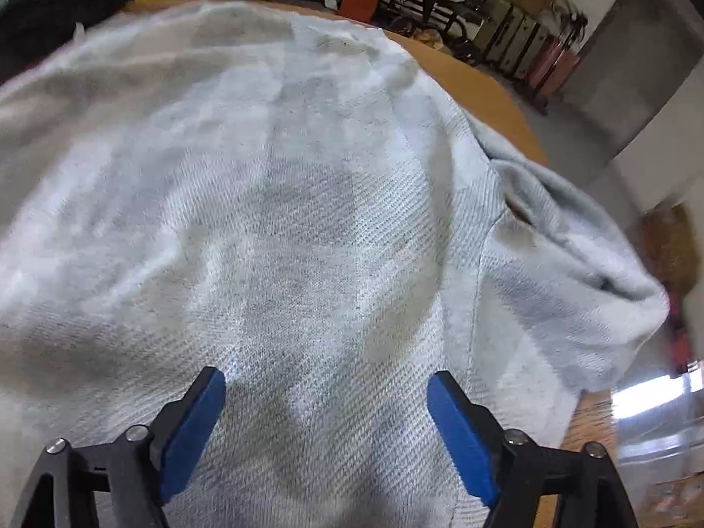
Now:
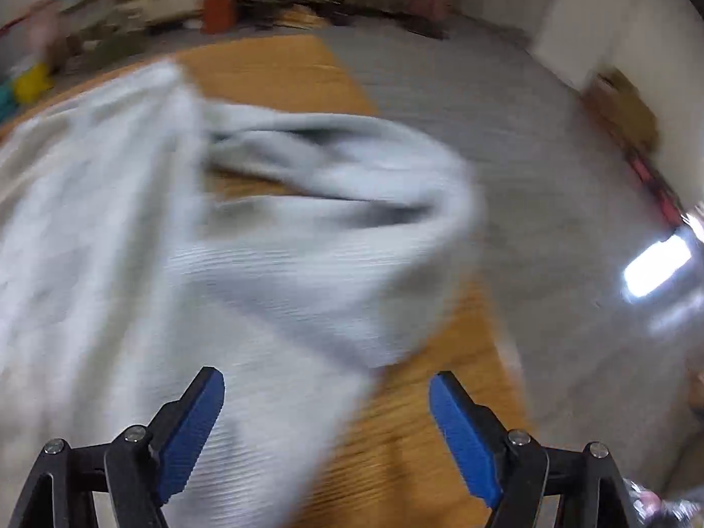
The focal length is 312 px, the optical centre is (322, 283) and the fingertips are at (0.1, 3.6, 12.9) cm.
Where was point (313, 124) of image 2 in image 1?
[553, 183]
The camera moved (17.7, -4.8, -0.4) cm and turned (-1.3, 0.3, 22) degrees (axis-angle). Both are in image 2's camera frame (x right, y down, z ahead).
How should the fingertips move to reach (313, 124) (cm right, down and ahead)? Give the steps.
Same point in image 1: (553, 183)
Lens distortion: too large to triangulate
Depth by eye ≈ 22.9 cm
Right of the camera ≈ -0.8 cm
Down from the camera ≈ -12.9 cm
From the fingertips = (right, down, depth) - fingertips = (-0.8, -12.9, 22.9) - (0.1, 3.6, 12.9) = (-0.9, -16.5, 10.0) cm
Is that point where the fingertips would close? no
